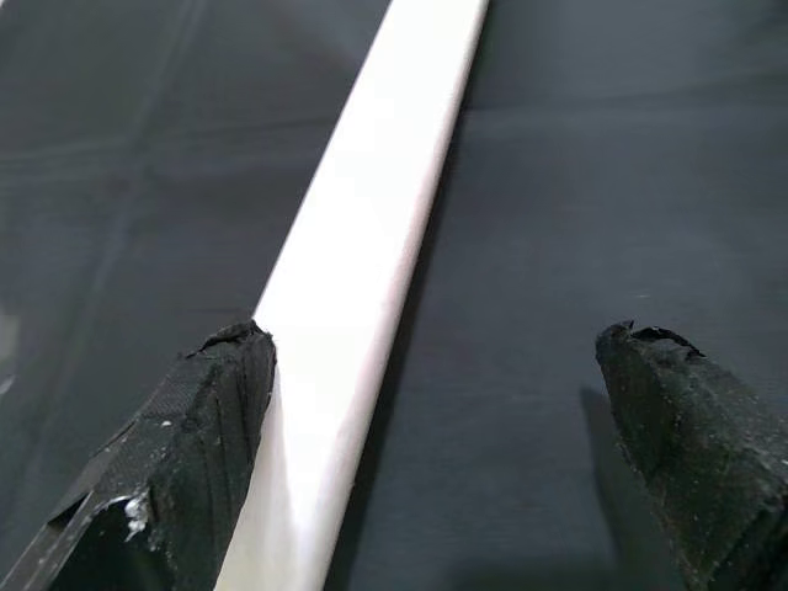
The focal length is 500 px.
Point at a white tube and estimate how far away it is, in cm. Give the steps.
Position in the image: (329, 308)
Edge pixels: (272, 272), (401, 308)
Span in pixels = sqrt((401 - 272)^2 + (308 - 272)^2) = 134 px
Real span ≈ 3.2 cm
Distance = focal length * real span / span in pixels = 500 * 3.2 / 134 = 11.9 cm
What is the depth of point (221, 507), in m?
0.07
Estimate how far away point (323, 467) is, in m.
0.10
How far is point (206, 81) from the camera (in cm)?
18.6
